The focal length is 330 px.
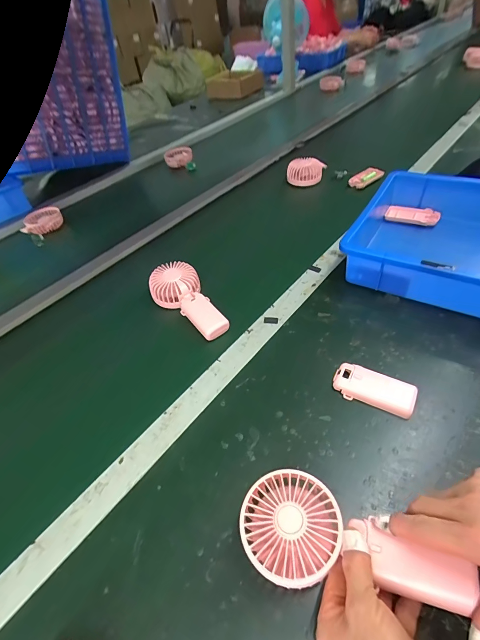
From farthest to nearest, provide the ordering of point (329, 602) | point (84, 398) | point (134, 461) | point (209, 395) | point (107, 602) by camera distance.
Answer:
1. point (84, 398)
2. point (209, 395)
3. point (134, 461)
4. point (107, 602)
5. point (329, 602)

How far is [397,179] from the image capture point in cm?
65.8

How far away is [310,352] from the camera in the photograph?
1.537ft

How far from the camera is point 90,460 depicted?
565 mm

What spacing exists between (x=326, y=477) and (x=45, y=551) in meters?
0.297

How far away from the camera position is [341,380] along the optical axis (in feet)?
1.361

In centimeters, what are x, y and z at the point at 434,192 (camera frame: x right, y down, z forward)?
(37.6, -24.6, 63.6)

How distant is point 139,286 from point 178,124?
96.0 centimetres

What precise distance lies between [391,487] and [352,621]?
5.61 inches

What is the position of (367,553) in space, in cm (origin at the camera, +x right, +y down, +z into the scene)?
(10.0, 18.3, 25.8)

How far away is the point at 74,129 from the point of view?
0.941 metres

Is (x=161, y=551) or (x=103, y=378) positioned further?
(x=103, y=378)

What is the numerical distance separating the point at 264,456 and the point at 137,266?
1.774ft

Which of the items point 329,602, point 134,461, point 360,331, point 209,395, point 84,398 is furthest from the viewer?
point 84,398

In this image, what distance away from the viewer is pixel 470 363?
42.5 centimetres

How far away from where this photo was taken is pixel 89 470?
0.557 meters

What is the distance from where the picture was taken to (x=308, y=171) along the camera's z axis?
2.780 feet

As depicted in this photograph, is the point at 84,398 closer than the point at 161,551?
No

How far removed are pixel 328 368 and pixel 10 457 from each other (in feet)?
1.689

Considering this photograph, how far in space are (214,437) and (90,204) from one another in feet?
2.514

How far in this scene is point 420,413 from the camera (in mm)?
386

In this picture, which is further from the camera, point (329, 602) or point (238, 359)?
point (238, 359)

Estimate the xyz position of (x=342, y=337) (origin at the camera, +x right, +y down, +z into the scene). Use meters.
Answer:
(0.149, 0.026, 0.477)
